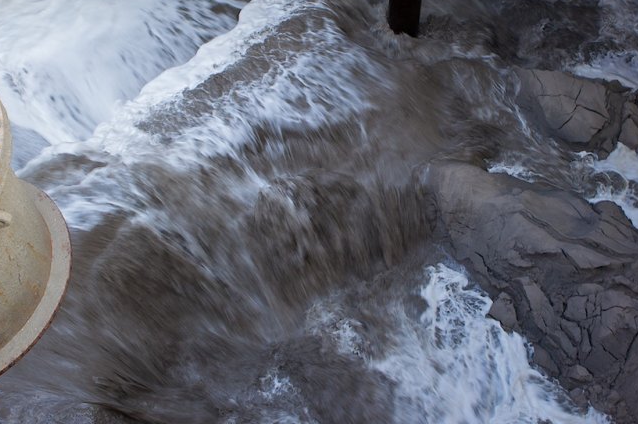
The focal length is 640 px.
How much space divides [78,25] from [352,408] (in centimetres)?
313

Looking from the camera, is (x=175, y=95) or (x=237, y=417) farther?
(x=175, y=95)

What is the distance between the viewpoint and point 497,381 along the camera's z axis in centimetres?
356

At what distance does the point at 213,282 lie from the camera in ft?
11.4

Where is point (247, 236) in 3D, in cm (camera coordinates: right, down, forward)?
(-40, 14, 366)

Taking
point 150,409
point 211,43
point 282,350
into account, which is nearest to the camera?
point 150,409

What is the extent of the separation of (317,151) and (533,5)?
3.08m

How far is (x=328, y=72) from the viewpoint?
4385 mm

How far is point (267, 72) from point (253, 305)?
1.60m

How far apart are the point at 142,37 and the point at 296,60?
3.54 feet

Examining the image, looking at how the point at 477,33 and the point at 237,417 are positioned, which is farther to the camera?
the point at 477,33

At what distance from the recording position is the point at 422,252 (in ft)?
13.3

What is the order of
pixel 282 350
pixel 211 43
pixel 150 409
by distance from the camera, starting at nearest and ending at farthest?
pixel 150 409, pixel 282 350, pixel 211 43

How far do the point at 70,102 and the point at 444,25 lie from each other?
2988 mm

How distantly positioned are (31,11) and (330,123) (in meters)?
2.31

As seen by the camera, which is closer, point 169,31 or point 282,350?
point 282,350

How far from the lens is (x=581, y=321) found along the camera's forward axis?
349 centimetres

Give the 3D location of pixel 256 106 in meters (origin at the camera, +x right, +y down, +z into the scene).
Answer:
(-0.39, -0.67, 4.05)

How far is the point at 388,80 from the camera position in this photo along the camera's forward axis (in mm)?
4493

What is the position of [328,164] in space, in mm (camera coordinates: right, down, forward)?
(59, -297, 4020)

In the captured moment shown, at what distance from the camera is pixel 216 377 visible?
3354 millimetres

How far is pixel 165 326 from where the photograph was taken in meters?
3.27

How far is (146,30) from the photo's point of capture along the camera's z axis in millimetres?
4468
